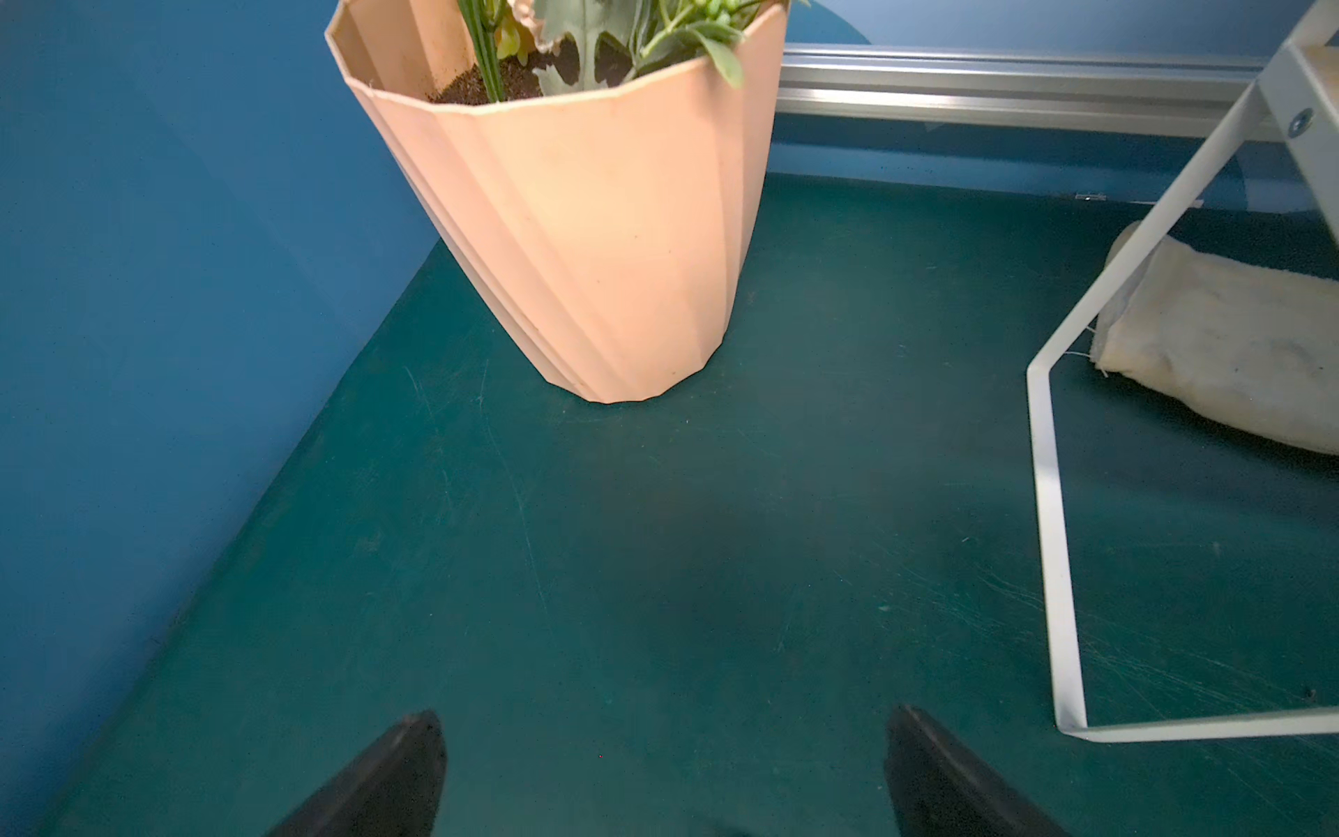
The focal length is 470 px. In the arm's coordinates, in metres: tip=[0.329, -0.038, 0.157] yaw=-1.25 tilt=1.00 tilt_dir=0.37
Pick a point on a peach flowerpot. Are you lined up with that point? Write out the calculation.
Peach flowerpot: at (579, 217)
Going straight down, the gripper lands at: (687, 721)
Gap right in the image: about -0.032 m
Gap up in the image: about 0.152 m
Image right, in the arm's axes = (cos(yaw), sin(yaw)) = (cos(-1.25), sin(-1.25)) = (0.315, -0.949)
Image up, in the arm's axes = (-sin(yaw), cos(yaw)) = (0.949, 0.315)
Move = gap right * image right + gap up * image up = -0.032 * (0.315, -0.949) + 0.152 * (0.949, 0.315) = (0.134, 0.078) m
Goal = tip + move = (0.329, -0.038) + (0.134, 0.078) = (0.463, 0.040) m
Distance to move = sqrt(0.134^2 + 0.078^2) = 0.155 m
Lined up (within 0.02 m)? 0.155 >= 0.02, so no
